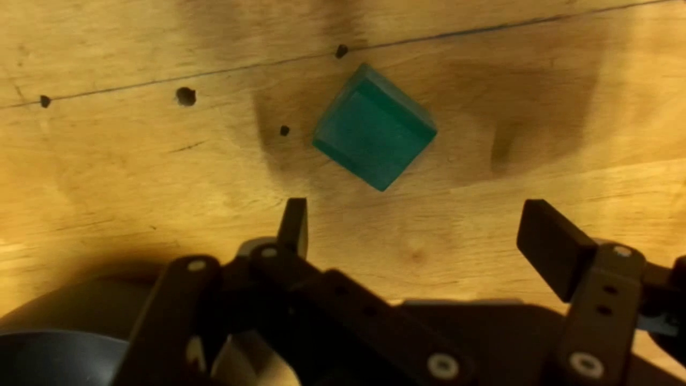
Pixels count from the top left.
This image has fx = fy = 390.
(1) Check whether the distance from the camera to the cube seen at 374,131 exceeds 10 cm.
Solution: Yes
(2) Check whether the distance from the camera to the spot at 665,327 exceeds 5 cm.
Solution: Yes
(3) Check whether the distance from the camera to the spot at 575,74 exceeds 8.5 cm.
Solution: Yes
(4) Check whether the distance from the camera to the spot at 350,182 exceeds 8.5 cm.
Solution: Yes
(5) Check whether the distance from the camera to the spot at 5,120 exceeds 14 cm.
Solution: Yes
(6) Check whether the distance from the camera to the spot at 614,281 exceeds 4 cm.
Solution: Yes
